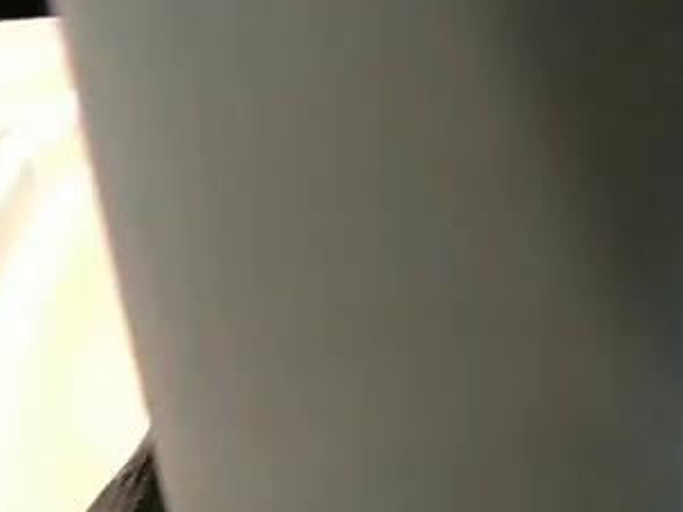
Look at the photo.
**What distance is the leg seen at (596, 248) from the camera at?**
4.7 centimetres

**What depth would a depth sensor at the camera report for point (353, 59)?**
4.3 centimetres

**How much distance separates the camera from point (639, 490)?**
5.3 centimetres

